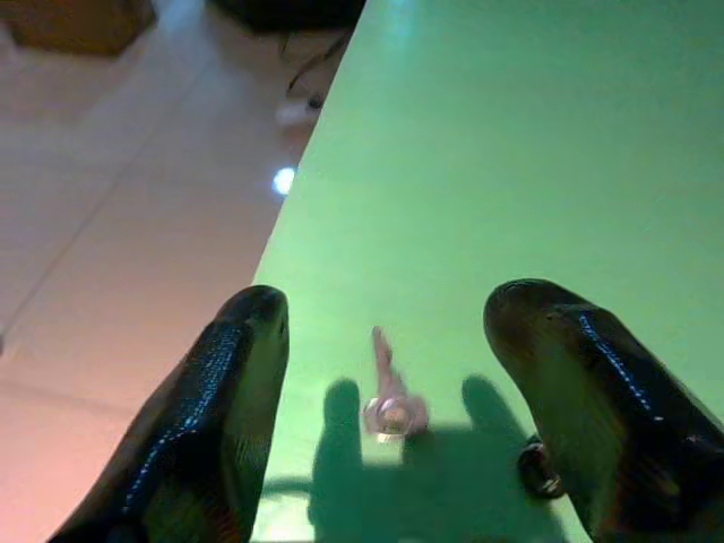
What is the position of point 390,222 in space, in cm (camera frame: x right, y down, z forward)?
(1.8, -2.7, 24.9)

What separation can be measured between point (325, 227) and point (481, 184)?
98 millimetres

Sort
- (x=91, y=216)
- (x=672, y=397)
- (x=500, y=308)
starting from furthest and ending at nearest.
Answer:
(x=91, y=216) > (x=500, y=308) > (x=672, y=397)

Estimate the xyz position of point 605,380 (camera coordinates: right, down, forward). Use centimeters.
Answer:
(3.6, 1.6, 6.5)

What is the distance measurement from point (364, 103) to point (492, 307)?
0.249m

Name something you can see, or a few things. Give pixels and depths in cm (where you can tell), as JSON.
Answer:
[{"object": "ring", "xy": [540, 467]}, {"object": "pinkish key", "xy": [387, 403], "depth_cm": 18.9}]

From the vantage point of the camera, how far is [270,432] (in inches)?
3.32

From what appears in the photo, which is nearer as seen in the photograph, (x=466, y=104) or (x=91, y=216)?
(x=466, y=104)

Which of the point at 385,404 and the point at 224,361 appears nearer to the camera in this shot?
the point at 224,361

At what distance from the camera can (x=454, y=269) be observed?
23.1 centimetres

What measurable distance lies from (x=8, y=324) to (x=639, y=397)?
3.404 ft

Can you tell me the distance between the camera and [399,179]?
27.0 cm

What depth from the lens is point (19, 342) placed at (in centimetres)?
81.3

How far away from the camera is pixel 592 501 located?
2.71 inches

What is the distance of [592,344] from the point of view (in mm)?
70

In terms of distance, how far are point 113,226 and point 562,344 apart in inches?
39.78

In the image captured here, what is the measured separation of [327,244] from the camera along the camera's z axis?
24.0 centimetres

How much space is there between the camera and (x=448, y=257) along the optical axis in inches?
9.27
